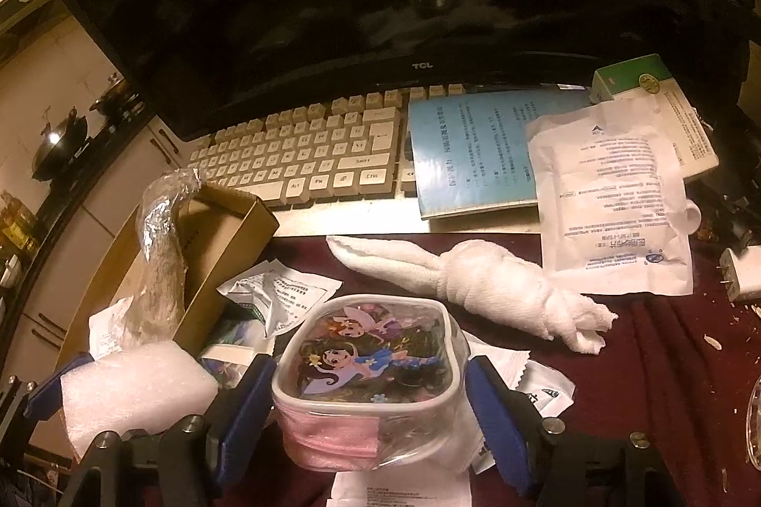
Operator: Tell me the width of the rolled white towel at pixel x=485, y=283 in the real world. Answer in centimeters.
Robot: 4.0
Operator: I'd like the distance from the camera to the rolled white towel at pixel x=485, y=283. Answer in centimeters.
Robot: 16.7
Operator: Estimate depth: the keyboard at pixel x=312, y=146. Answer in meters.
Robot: 0.302
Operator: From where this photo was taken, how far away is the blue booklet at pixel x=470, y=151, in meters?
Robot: 0.226
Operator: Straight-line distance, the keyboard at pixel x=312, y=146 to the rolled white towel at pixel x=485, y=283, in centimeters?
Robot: 22.3
